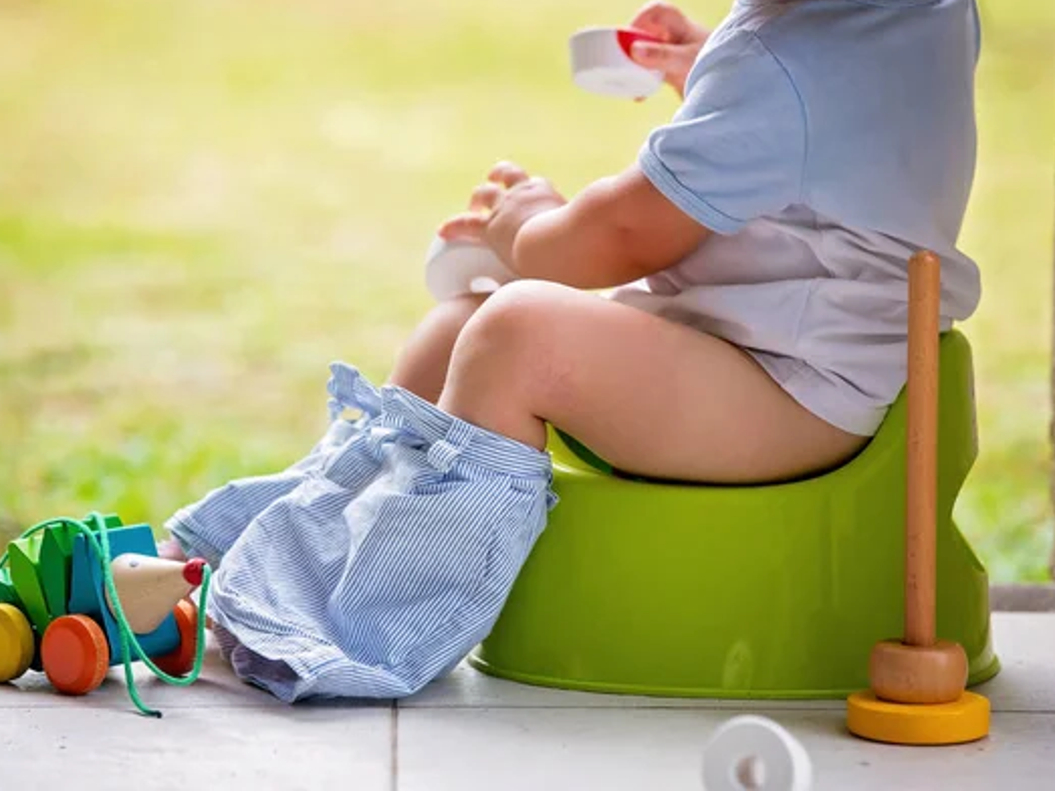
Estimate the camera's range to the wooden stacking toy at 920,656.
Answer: 4.9ft
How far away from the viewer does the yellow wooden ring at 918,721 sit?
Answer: 4.9ft
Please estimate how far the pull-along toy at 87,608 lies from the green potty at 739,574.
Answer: 1.3ft
